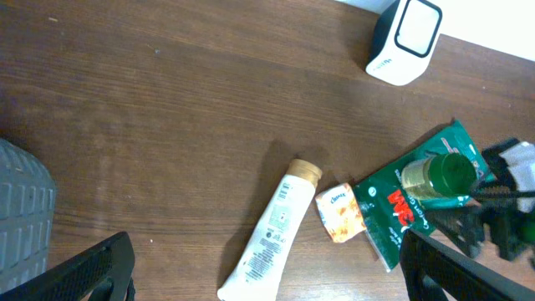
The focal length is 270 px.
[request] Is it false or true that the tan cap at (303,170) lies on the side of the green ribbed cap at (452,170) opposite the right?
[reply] true
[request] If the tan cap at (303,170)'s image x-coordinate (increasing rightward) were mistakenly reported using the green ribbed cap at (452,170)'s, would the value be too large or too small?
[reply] too large
